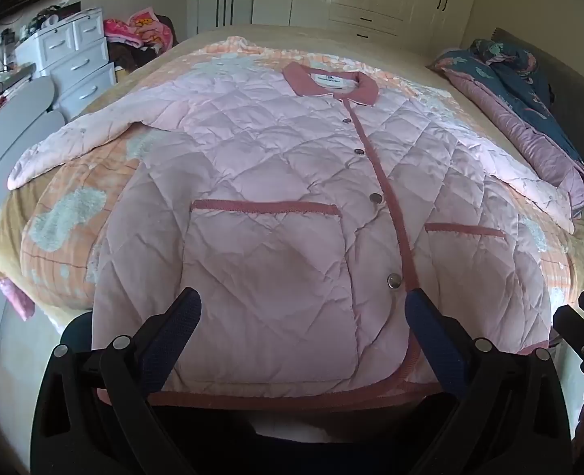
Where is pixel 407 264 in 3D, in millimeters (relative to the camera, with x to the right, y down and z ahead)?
(113, 27, 225)

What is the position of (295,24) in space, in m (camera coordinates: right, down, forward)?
(0.012, -2.208, 1.906)

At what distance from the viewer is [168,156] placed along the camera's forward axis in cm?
25.4

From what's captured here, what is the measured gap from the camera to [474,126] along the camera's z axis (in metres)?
0.567

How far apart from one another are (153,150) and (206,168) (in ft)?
0.273

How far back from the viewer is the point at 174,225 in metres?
0.209

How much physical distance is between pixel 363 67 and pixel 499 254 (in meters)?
0.757

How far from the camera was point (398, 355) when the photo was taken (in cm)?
18.6

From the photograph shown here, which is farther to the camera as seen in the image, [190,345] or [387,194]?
[387,194]

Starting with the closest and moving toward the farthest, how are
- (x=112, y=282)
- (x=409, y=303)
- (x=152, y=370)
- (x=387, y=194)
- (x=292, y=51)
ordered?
1. (x=152, y=370)
2. (x=409, y=303)
3. (x=112, y=282)
4. (x=387, y=194)
5. (x=292, y=51)

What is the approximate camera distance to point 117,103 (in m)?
0.356

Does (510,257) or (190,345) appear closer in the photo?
(190,345)

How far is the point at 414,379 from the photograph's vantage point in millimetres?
182

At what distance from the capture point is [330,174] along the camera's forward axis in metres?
0.279

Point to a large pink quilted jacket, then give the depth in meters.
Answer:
(285, 192), 0.251 meters

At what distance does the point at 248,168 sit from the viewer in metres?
0.269

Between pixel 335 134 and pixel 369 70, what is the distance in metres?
0.553

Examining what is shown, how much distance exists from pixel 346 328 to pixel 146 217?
201 millimetres
